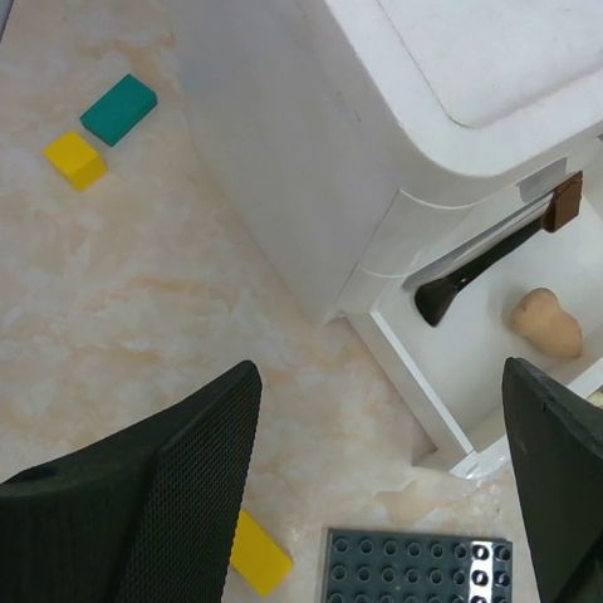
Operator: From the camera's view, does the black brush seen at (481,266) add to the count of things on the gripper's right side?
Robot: Yes
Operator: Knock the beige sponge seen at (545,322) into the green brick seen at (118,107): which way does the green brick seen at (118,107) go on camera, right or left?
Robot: Left
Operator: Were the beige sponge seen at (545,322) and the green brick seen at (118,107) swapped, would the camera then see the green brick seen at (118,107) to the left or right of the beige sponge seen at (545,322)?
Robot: Right
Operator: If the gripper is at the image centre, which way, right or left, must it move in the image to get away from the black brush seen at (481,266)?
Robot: Left
